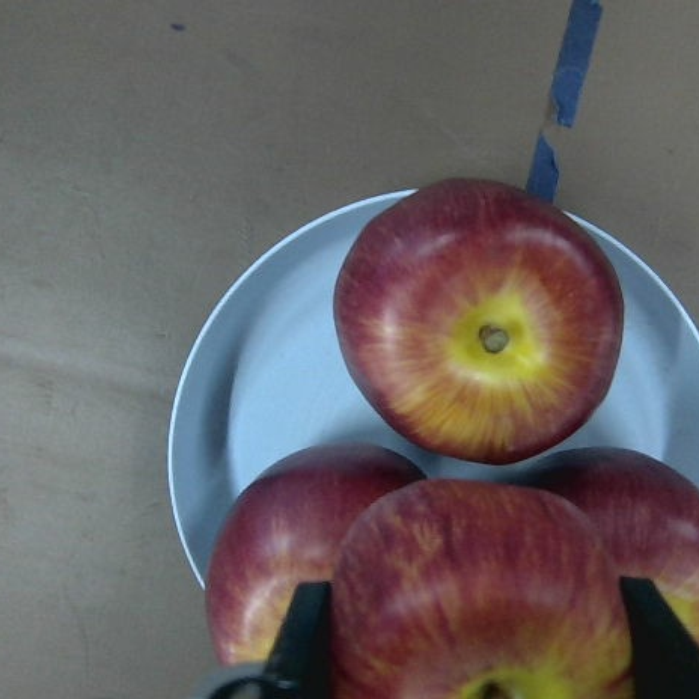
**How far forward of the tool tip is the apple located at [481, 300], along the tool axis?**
Still 0.015 m.

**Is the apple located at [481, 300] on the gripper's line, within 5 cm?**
nope

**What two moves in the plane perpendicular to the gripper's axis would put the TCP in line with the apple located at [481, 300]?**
It's 0.002 m to the right and 0.073 m up.

